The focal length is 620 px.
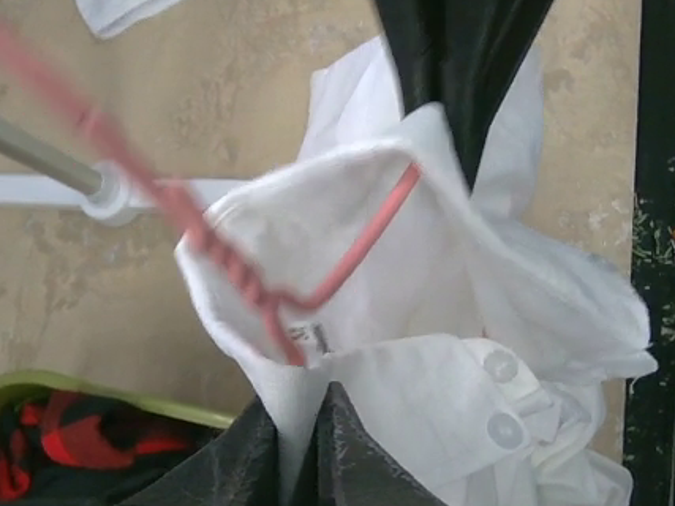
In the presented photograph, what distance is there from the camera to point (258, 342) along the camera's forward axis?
0.402 ft

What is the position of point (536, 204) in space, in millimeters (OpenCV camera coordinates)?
(165, -39, 512)

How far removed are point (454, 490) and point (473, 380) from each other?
0.035 metres

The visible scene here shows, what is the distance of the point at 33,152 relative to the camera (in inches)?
18.84

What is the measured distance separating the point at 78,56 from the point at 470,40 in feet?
1.957

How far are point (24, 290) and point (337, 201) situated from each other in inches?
20.98

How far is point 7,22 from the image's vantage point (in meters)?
0.691

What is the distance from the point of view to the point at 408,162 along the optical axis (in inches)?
6.67

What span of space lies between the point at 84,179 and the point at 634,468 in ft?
1.659

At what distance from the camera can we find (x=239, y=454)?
0.095 metres

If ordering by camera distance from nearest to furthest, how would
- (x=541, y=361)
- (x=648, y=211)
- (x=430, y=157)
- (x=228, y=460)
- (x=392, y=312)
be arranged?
(x=228, y=460)
(x=430, y=157)
(x=392, y=312)
(x=541, y=361)
(x=648, y=211)

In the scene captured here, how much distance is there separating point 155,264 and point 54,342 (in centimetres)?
12.5

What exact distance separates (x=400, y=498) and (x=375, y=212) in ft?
0.349

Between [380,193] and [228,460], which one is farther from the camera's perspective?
[380,193]

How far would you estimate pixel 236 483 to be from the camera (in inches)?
3.32

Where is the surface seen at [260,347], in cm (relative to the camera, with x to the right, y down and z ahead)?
(-1.5, 1.9, 12.2)

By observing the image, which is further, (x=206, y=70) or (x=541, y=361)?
(x=206, y=70)

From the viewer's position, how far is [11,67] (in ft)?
2.209

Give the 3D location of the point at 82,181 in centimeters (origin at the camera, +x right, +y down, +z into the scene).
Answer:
(-22.1, -6.2, 53.7)

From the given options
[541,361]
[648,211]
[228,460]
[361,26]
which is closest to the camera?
[228,460]

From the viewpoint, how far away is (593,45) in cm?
53.3

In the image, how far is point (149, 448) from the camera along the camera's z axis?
0.343m

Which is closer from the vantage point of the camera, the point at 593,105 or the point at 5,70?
the point at 593,105
